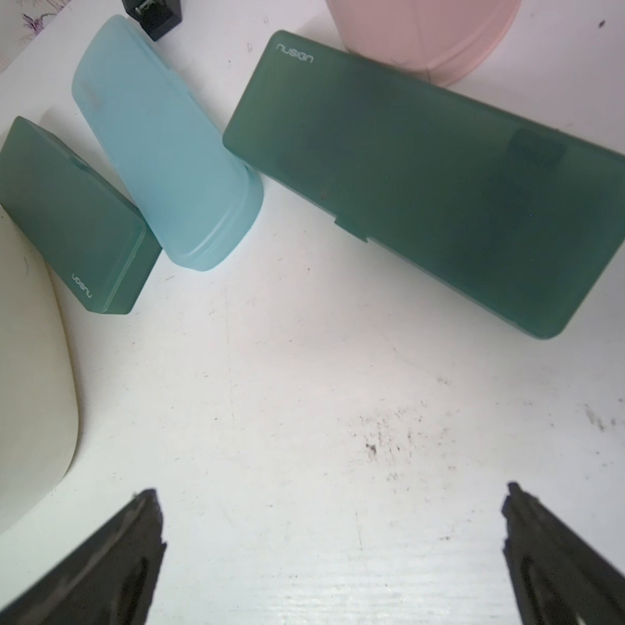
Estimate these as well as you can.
sideways and up-down gripper shift to the dark green case at pixel 445,190 - 2.0 in to the right, 2.5 in up
forward distance from the gripper tips along the gripper's pointing direction to the dark green case at pixel 445,190 - 3.7 in
